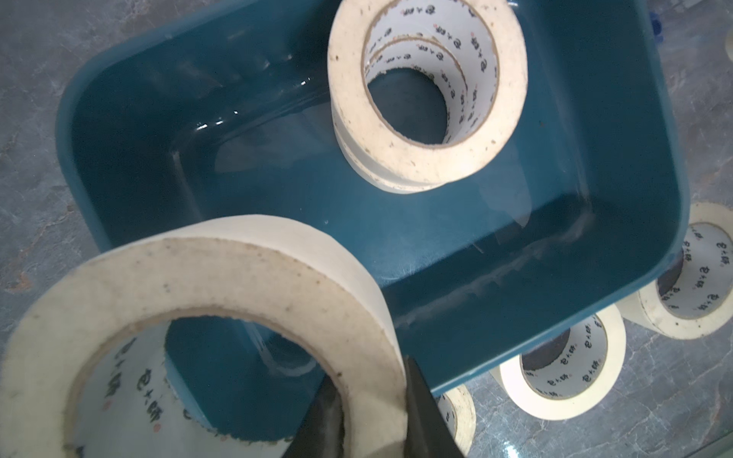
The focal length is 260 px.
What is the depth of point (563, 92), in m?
0.223
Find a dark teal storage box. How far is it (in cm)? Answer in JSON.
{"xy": [487, 283], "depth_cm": 22.8}
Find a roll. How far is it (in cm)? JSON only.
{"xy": [459, 40], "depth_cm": 16.8}
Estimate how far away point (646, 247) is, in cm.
18.1
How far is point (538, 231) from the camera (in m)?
0.235
